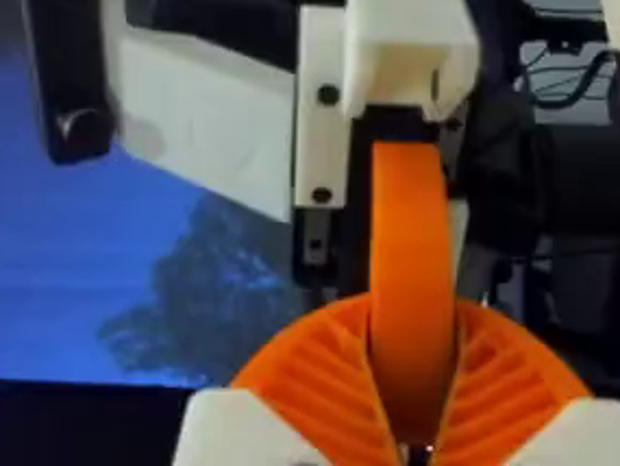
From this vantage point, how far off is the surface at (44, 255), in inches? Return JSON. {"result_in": 76.8}
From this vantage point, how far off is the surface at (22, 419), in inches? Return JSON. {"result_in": 44.3}
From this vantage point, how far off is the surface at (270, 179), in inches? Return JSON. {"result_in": 12.6}
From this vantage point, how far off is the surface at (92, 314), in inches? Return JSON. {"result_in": 73.8}
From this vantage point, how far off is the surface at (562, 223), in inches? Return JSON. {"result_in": 15.8}
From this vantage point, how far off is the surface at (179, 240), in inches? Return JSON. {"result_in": 78.0}
